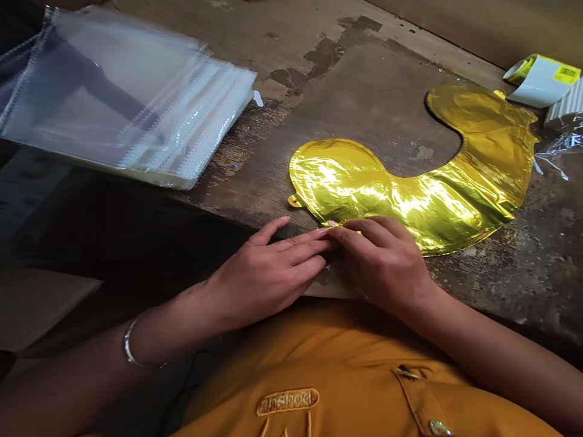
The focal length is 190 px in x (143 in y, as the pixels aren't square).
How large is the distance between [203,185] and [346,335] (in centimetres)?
26.9

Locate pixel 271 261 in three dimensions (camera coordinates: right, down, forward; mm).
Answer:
(-16, 49, 170)

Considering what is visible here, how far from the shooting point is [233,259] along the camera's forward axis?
0.612ft

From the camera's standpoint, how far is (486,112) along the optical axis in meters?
0.275

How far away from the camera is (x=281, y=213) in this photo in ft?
0.758

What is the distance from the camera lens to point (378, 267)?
148 millimetres

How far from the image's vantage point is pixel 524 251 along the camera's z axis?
0.754 ft

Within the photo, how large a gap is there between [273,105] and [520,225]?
16.87 inches

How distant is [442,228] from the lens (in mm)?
226

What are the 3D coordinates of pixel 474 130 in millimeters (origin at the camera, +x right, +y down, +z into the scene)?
(296, -190, 270)

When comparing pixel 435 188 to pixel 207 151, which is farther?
pixel 435 188

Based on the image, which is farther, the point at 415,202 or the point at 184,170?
the point at 415,202

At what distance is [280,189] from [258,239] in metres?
0.088

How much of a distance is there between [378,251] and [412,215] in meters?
0.122

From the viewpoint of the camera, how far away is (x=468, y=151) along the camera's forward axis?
0.262 m

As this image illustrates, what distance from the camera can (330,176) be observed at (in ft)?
0.785

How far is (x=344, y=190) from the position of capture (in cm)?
23.5

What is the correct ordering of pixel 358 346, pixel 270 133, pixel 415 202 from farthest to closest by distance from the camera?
pixel 270 133 → pixel 415 202 → pixel 358 346

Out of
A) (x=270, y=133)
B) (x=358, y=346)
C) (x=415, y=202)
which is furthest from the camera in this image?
(x=270, y=133)

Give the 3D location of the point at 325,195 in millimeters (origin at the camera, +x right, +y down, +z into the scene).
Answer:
(42, -37, 231)

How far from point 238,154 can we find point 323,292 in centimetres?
24.7

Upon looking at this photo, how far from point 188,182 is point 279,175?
0.098 meters

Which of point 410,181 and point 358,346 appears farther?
point 410,181
